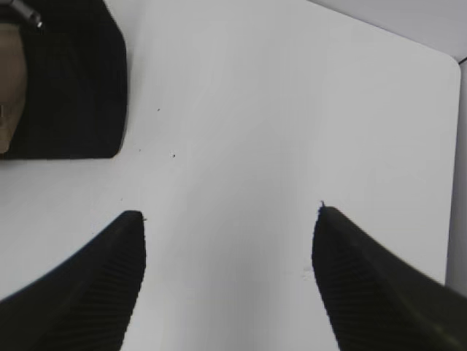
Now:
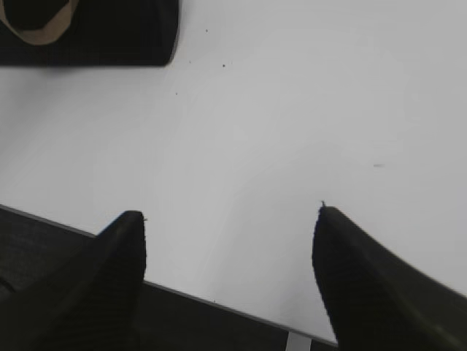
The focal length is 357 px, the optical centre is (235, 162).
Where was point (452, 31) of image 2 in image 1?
[381, 138]
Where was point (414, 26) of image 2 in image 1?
[348, 132]
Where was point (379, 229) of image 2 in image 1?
[292, 337]
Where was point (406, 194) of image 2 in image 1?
[316, 306]
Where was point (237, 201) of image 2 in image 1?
[182, 318]
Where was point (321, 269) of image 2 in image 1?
on the gripper
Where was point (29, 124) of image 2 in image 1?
out of view
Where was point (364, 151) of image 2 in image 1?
[289, 267]
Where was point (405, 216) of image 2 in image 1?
[313, 325]
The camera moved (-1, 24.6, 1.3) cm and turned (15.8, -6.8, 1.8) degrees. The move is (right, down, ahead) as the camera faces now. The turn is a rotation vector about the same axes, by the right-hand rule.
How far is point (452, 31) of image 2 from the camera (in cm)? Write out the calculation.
Match in image 1: (381, 138)
Lens distortion: small
Without the rotation = (381, 138) rotated by (-15.8, 6.8, -1.8) degrees = (437, 234)
Parallax in y = 234 - 31 = 203 px
Pixels from centre = 234 - 162 = 72 px
Depth = (focal length * move down - pixels from centre * move ahead) / parallax = (357 * 24.6 - 72 * 1.3) / 203 = (8782.2 - 93.6) / 203 = 8688.6 / 203 = 42.8 cm
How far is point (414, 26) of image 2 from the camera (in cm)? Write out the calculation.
Match in image 1: (348, 132)
Lens distortion: small
Without the rotation = (348, 132) rotated by (-15.8, 6.8, -1.8) degrees = (399, 228)
Parallax in y = 228 - 26 = 202 px
Pixels from centre = 228 - 162 = 66 px
Depth = (focal length * move down - pixels from centre * move ahead) / parallax = (357 * 24.6 - 66 * 1.3) / 202 = (8782.2 - 85.8) / 202 = 8696.4 / 202 = 43.1 cm
